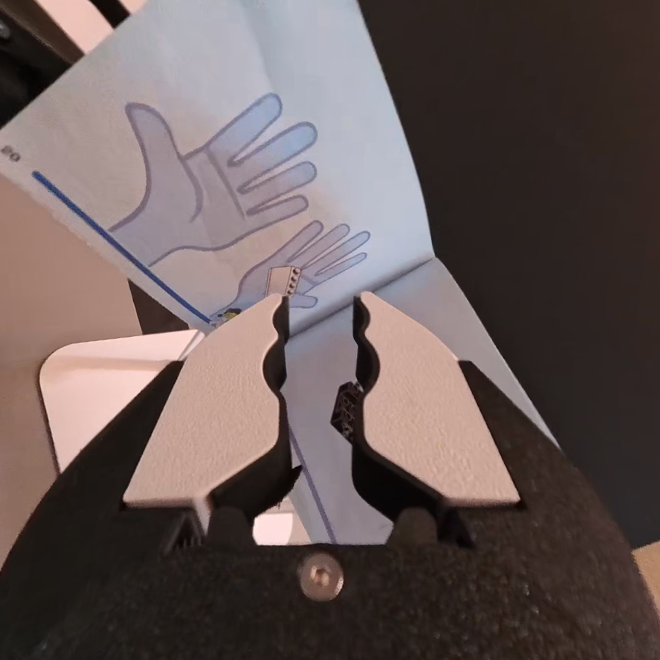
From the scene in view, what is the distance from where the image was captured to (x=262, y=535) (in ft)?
1.07

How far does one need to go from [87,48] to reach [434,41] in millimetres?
149

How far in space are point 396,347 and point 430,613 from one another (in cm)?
6.1

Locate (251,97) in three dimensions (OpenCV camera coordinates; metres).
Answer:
(-0.023, -0.066, 0.101)

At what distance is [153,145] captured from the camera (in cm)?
10.4

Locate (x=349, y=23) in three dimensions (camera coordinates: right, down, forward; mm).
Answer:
(5, -81, 93)

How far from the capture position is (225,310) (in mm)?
157

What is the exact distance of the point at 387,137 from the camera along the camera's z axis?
11.3cm

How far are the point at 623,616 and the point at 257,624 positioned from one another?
0.05 meters

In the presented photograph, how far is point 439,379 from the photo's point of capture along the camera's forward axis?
3.52 inches

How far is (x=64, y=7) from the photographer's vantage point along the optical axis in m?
0.11

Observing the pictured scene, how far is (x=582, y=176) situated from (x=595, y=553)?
0.16m

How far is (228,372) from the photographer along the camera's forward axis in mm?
90

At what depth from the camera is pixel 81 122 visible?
97 millimetres

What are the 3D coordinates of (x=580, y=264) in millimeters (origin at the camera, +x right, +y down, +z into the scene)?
(108, -29, 159)

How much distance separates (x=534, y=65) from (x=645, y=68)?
0.139ft

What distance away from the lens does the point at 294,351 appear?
0.18 meters
